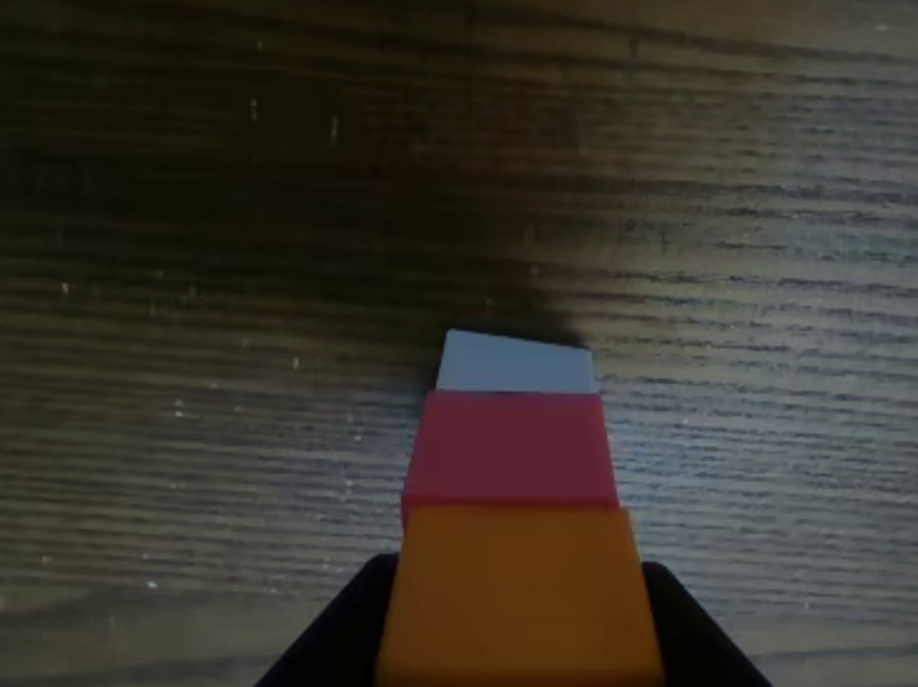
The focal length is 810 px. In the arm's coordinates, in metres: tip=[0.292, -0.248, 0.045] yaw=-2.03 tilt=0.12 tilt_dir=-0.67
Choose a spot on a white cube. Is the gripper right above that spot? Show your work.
White cube: at (517, 364)
Where the gripper would land: (509, 400)
Gap right in the picture ≈ 0.000 m
Gap up in the picture ≈ 0.010 m
Picture right, in the arm's axes = (cos(yaw), sin(yaw)) = (cos(-2.03), sin(-2.03)) = (-0.443, -0.896)
Picture up, in the arm's axes = (-sin(yaw), cos(yaw)) = (0.896, -0.443)
Move = gap right × picture right + gap up × picture up = 0.000 × (-0.443, -0.896) + 0.010 × (0.896, -0.443) = (0.009, -0.004) m
Target = tip + move = (0.292, -0.248) + (0.009, -0.004) = (0.301, -0.252) m
Length of the move = √(0.009² + (-0.004)²) = 0.010 m
Lined up (within 0.02 m)? 0.010 < 0.02, so yes
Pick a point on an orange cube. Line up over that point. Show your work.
Orange cube: at (517, 623)
Where the gripper would land: (509, 400)
Gap right in the picture ≈ 0.000 m
Gap up in the picture ≈ 0.011 m (measured in the arm's xy plane; from this camera angle, the point appears below the landing spot)
Picture right, in the arm's axes = (cos(yaw), sin(yaw)) = (cos(-2.03), sin(-2.03)) = (-0.443, -0.896)
Picture up, in the arm's axes = (-sin(yaw), cos(yaw)) = (0.896, -0.443)
Move = gap right × picture right + gap up × picture up = 0.000 × (-0.443, -0.896) + 0.011 × (0.896, -0.443) = (0.010, -0.005) m
Target = tip + move = (0.292, -0.248) + (0.010, -0.005) = (0.302, -0.253) m
Length of the move = √(0.010² + (-0.005)²) = 0.011 m
Lined up already (within 0.02 m)? 0.011 < 0.02, so yes
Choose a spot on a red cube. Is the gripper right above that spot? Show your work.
Red cube: at (510, 452)
Where the gripper would land: (509, 400)
Gap right in the picture ≈ 0.000 m
Gap up in the picture ≈ 0.012 m (measured in the arm's xy plane; from this camera angle, the point appears below the landing spot)
Picture right, in the arm's axes = (cos(yaw), sin(yaw)) = (cos(-2.03), sin(-2.03)) = (-0.443, -0.896)
Picture up, in the arm's axes = (-sin(yaw), cos(yaw)) = (0.896, -0.443)
Move = gap right × picture right + gap up × picture up = 0.000 × (-0.443, -0.896) + 0.012 × (0.896, -0.443) = (0.011, -0.005) m
Target = tip + move = (0.292, -0.248) + (0.011, -0.005) = (0.303, -0.253) m
Length of the move = √(0.011² + (-0.005)²) = 0.012 m
Lined up (within 0.02 m)? 0.012 < 0.02, so yes
